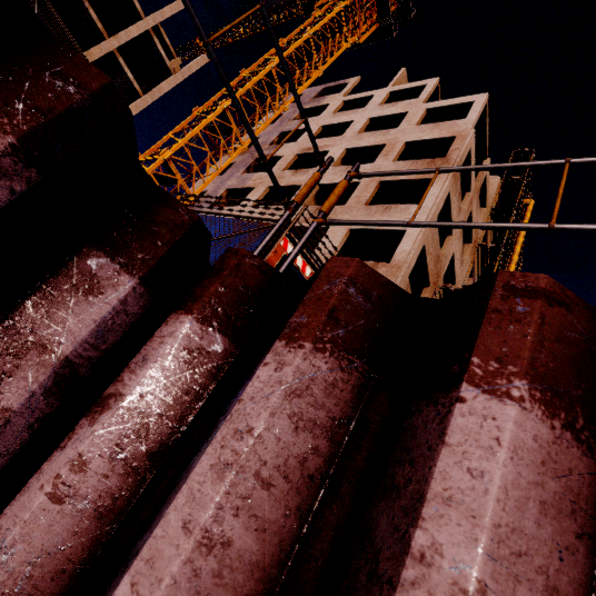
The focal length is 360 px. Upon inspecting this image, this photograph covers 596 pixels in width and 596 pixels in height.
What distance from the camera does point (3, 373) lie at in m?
1.01

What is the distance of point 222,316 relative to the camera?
130 cm

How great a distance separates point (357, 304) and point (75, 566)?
3.44ft

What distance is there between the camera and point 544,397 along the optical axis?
28.2 inches

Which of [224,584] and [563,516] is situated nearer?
[563,516]

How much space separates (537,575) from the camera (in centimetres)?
56

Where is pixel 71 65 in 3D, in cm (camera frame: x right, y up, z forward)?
(-66, 68, 107)

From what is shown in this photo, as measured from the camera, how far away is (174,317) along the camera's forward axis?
1289mm

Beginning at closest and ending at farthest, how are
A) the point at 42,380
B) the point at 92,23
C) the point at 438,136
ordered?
1. the point at 42,380
2. the point at 438,136
3. the point at 92,23

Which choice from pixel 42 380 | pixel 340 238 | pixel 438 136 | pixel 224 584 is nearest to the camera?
pixel 224 584

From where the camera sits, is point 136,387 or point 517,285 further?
point 136,387

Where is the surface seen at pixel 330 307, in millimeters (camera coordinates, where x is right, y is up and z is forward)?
(95, -31, 1049)

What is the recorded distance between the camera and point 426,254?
16659 millimetres

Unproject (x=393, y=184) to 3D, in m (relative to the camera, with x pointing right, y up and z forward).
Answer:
(5.08, 6.05, 19.53)

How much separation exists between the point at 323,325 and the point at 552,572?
677 millimetres

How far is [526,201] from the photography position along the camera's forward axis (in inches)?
1171

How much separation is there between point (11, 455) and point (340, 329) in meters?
1.02

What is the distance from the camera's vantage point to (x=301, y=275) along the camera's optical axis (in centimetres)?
500

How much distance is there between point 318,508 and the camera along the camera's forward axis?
812 mm

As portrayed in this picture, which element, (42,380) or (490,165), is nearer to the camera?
(42,380)

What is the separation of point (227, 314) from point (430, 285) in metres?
18.1

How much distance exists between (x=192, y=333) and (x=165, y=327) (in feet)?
0.37

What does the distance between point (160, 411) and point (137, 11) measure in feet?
123
